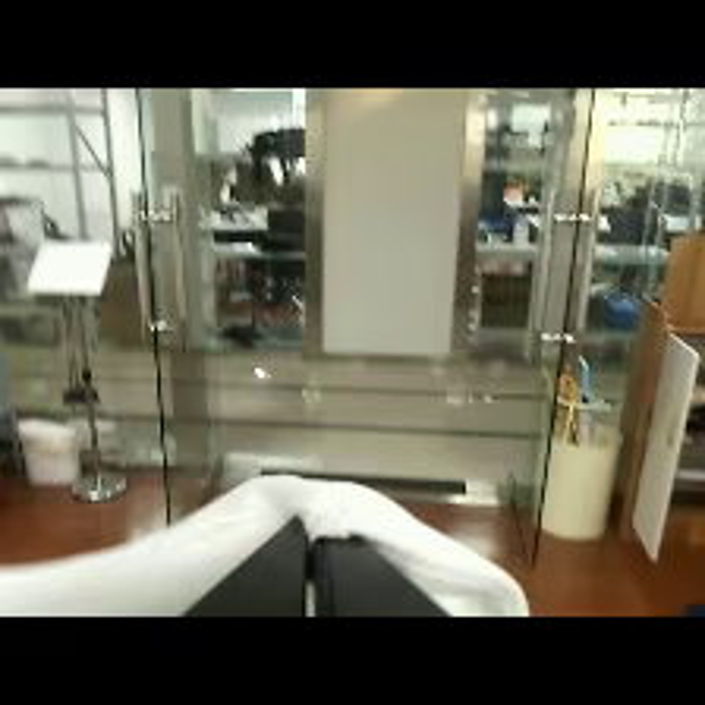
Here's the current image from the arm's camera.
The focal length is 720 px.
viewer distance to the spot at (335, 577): 15.2 centimeters.
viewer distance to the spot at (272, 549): 16.6 centimeters.
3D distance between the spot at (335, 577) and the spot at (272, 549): 2.0 centimeters.
